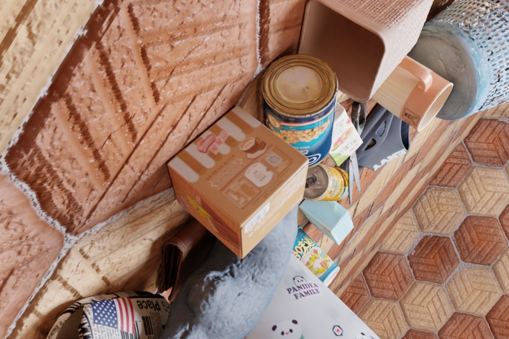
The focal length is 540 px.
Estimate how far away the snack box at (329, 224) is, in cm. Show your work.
Edges: (304, 199), (348, 234)
Physical span ≈ 10.4 cm
Span in pixels = √((348 - 304)² + (234 - 199)²) = 56 px
Depth = focal length × physical span / span in pixels = 540 × 10.4 / 56 = 100.3 cm
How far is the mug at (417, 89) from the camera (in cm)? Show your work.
Edges: (388, 76), (439, 111)
Physical span ≈ 8.8 cm
Span in pixels = √((439 - 388)² + (111 - 76)²) = 62 px
Depth = focal length × physical span / span in pixels = 540 × 8.8 / 62 = 76.6 cm
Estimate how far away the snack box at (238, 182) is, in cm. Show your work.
Edges: (279, 137), (197, 220)
Physical span ≈ 11.2 cm
Span in pixels = √((279 - 197)² + (220 - 137)²) = 117 px
Depth = focal length × physical span / span in pixels = 540 × 11.2 / 117 = 51.7 cm
